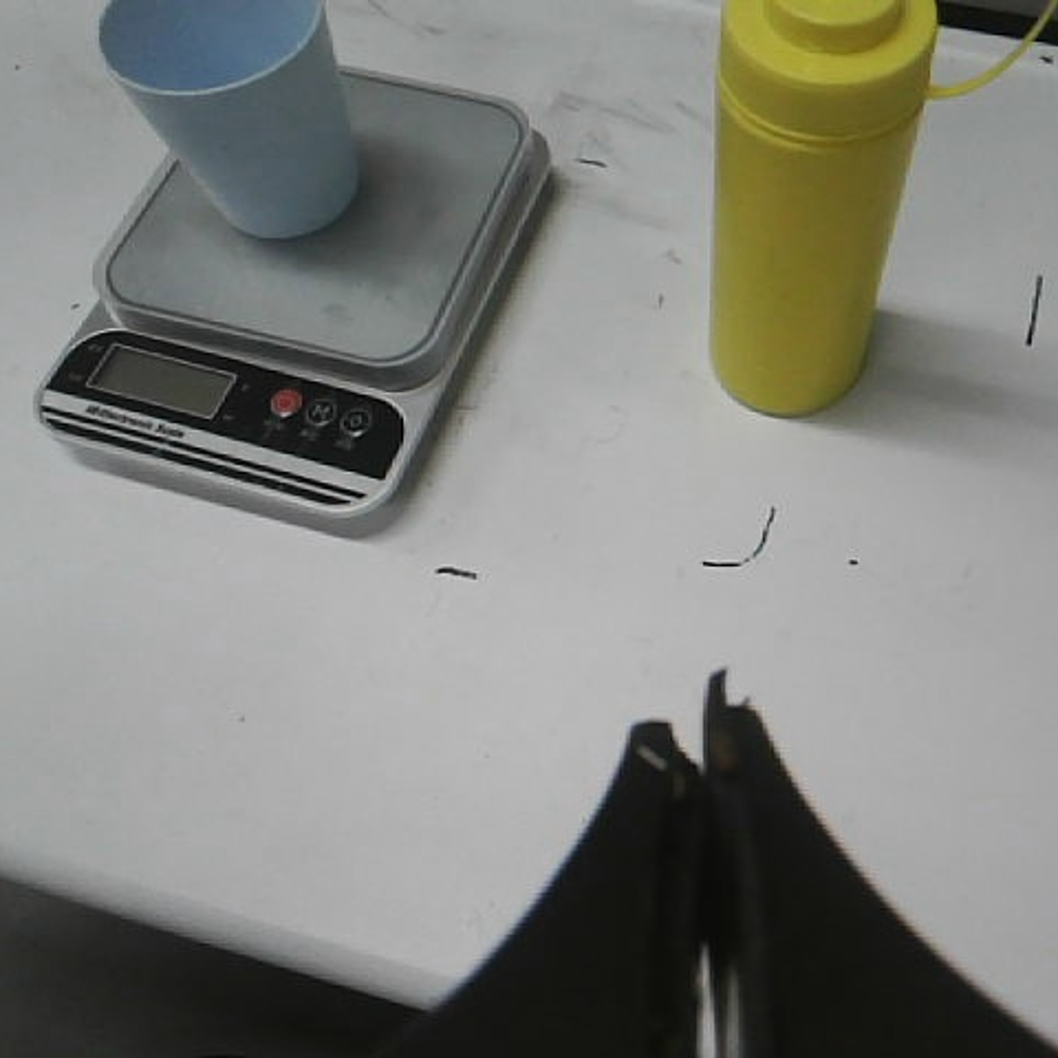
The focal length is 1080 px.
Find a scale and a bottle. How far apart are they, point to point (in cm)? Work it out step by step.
Scale: at (272, 375), depth ≈ 42.0 cm
Bottle: at (825, 78), depth ≈ 29.5 cm
Gap in the image plane ≈ 20.7 cm
Depth gap = 42.0 - 29.5 = 12.5 cm
Total distance = √(gap in the image plane² + depth gap²) = √(20.7² + 12.5²) = 24.2 cm
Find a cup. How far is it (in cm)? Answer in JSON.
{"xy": [272, 126], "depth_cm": 37.5}
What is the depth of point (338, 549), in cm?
40.9
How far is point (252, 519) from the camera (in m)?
0.416
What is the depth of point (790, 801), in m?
0.092
